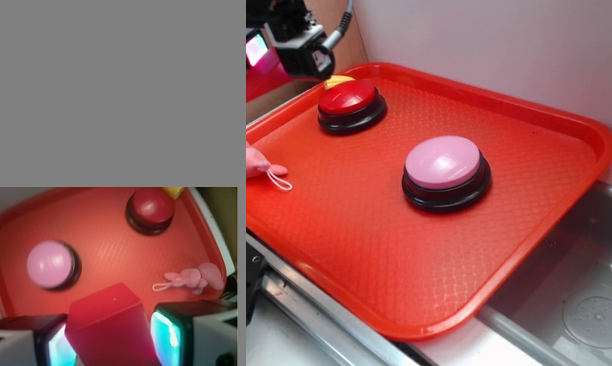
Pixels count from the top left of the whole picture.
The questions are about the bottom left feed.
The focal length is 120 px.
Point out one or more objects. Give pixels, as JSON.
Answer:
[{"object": "block", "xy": [108, 328]}]

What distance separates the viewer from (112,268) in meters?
0.219

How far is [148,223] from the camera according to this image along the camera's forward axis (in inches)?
7.86

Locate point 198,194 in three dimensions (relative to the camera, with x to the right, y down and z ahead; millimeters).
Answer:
(186, -183, 242)

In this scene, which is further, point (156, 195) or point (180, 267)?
point (180, 267)

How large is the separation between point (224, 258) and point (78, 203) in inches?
12.44

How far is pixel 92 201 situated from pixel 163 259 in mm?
172

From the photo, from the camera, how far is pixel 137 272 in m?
0.220

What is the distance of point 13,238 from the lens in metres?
0.219

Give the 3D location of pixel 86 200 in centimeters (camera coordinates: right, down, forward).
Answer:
(-5.1, -14.8, 22.8)

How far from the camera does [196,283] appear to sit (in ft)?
0.629

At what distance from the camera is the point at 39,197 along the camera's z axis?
0.220 metres

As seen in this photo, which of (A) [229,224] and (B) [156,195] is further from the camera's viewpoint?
(A) [229,224]

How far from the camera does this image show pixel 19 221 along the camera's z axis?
0.727 feet

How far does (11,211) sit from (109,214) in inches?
7.69

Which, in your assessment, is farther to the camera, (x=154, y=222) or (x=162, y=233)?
(x=162, y=233)

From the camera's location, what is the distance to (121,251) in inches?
8.72

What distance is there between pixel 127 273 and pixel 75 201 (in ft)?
0.550
